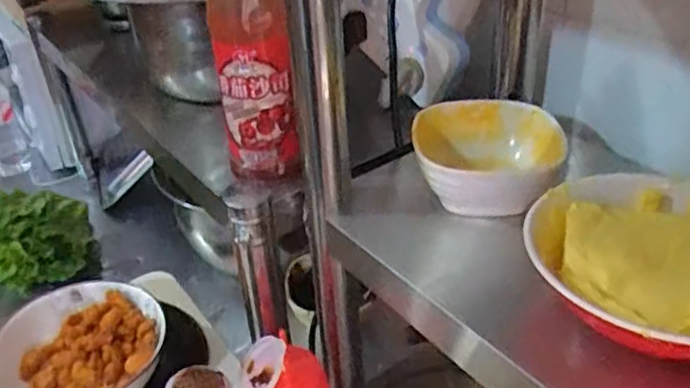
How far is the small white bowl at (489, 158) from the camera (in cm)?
49.3
